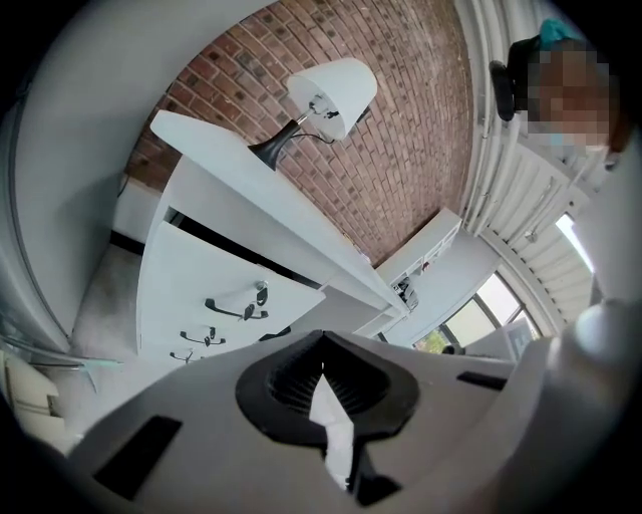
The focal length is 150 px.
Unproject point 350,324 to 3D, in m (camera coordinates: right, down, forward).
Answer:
(0.156, 0.377, 0.774)

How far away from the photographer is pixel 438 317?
7.149ft

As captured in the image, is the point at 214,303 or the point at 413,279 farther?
the point at 413,279

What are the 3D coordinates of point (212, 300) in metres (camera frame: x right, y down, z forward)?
(-0.167, 0.069, 0.197)

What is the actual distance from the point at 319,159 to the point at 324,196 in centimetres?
22.1

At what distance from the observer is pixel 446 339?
2173 millimetres

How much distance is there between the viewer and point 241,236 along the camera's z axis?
190mm

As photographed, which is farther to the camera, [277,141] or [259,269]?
[277,141]

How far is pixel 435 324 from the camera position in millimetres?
2171

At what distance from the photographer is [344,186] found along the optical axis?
2.857 feet

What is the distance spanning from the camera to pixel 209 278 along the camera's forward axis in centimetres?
17.3

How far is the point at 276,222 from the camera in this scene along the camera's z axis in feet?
0.645

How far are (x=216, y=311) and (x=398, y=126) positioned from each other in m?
1.185

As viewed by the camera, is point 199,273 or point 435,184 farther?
point 435,184

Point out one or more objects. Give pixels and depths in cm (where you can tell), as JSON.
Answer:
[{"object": "lamp", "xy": [330, 93]}, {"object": "drawer", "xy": [226, 266], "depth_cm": 17.4}]

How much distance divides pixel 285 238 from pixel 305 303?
0.155 m

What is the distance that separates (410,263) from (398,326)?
155.1 cm

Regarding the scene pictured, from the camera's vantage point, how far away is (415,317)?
7.796 feet
